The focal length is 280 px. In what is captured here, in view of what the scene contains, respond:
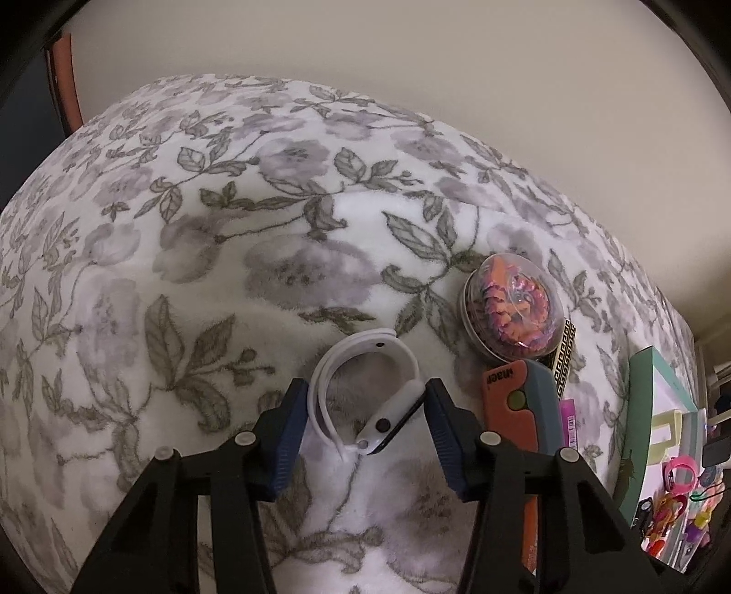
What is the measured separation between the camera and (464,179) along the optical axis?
0.23 metres

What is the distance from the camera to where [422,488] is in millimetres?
120

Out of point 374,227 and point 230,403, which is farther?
point 374,227

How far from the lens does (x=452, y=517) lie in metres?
0.11

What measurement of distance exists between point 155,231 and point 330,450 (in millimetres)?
184

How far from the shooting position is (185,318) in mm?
133

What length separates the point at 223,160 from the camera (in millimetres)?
194

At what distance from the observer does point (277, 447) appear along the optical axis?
0.243ft

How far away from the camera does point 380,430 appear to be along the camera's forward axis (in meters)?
0.10

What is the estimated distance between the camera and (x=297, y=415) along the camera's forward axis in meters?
0.10

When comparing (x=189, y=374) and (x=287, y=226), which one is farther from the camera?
(x=287, y=226)

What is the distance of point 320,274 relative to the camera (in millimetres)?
161

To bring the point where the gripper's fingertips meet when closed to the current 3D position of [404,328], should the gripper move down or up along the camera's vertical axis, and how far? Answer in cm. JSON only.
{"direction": "up", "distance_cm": 2.7}

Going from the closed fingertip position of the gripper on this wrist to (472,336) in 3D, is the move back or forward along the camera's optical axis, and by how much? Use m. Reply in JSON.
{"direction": "forward", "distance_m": 0.025}

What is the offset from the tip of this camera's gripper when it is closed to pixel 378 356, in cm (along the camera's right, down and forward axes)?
(0.8, -1.3, 1.6)

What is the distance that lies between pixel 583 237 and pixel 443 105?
24.1 cm

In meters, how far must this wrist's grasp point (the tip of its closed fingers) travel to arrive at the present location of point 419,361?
0.04

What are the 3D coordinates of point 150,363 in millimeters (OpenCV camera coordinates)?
(-116, 26, 119)

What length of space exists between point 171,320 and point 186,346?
2.0 cm

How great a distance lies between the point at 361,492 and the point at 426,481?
1.34 inches

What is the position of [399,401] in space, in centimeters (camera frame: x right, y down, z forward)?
(1.4, 3.4, 10.7)

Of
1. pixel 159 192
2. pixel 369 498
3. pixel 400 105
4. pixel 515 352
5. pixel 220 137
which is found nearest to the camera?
pixel 369 498

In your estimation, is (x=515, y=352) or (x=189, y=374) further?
(x=515, y=352)

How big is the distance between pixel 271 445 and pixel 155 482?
39 mm

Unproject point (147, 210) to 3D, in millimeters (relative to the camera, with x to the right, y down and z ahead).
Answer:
(-168, -80, 159)

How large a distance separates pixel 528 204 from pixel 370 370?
9.69 inches

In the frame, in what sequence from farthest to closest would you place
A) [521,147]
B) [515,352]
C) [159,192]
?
[521,147] > [159,192] > [515,352]
